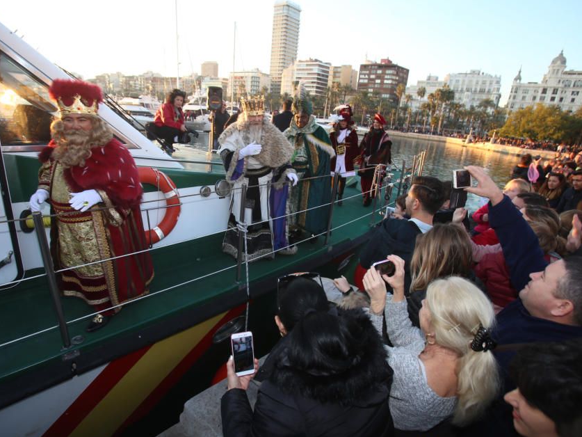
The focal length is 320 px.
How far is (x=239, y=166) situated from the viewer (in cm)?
312

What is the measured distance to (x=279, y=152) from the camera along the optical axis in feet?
10.7

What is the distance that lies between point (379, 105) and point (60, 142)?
83.7 metres

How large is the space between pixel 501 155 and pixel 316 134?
4427cm

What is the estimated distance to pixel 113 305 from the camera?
2.21 metres

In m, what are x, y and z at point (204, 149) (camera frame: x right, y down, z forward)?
(-1.37, -1.10, 5.05)

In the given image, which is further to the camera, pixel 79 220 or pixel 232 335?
pixel 79 220

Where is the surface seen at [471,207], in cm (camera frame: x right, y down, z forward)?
(488, -31, 870)

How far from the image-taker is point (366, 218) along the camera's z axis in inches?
198

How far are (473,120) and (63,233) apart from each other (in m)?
90.0

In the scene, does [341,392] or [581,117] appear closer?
[341,392]

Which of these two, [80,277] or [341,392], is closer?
[341,392]

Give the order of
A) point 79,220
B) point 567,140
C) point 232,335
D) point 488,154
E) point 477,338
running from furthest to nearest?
point 567,140
point 488,154
point 79,220
point 232,335
point 477,338

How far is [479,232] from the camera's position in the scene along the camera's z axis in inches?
136

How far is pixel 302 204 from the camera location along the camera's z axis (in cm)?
383

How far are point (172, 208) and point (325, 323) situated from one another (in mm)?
2085

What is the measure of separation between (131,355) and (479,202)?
10.1 m

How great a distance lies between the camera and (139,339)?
212 cm

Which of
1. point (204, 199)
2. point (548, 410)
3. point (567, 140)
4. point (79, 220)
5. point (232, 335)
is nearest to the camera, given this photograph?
point (548, 410)

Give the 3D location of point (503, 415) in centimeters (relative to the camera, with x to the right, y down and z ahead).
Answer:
(95, 88, 144)

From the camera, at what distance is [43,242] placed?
1585 millimetres

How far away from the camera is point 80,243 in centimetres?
211

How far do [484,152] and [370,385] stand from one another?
158ft
